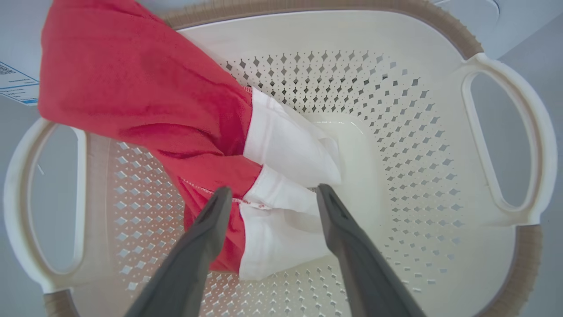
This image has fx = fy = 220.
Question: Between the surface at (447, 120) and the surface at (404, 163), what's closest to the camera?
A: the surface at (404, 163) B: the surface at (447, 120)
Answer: B

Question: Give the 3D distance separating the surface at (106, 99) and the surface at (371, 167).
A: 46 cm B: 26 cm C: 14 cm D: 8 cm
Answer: B

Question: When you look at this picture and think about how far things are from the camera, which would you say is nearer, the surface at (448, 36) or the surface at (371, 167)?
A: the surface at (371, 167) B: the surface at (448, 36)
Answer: B

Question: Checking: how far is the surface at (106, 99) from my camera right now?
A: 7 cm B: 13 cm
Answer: B

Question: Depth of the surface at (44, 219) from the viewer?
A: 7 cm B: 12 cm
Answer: B

